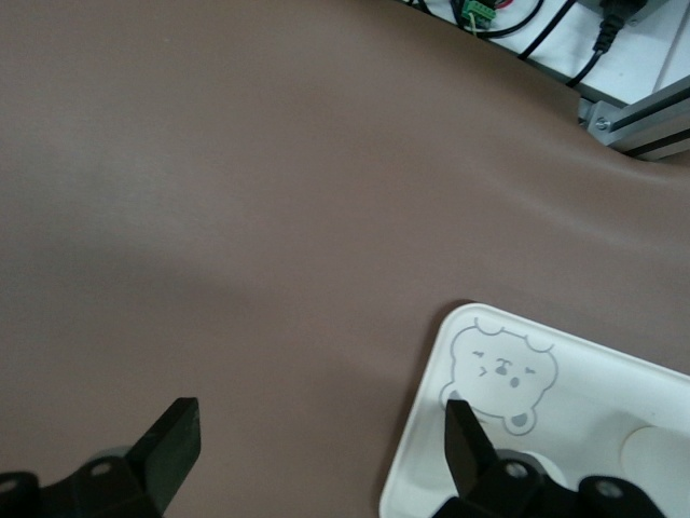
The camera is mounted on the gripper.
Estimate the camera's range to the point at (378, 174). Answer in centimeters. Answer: 37.2 cm
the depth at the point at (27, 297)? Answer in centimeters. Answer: 35.2 cm
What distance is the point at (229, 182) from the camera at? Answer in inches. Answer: 14.3 in
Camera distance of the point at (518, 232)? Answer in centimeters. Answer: 38.0 cm
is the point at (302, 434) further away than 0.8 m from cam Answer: No
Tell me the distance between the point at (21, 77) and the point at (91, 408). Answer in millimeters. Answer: 288 mm
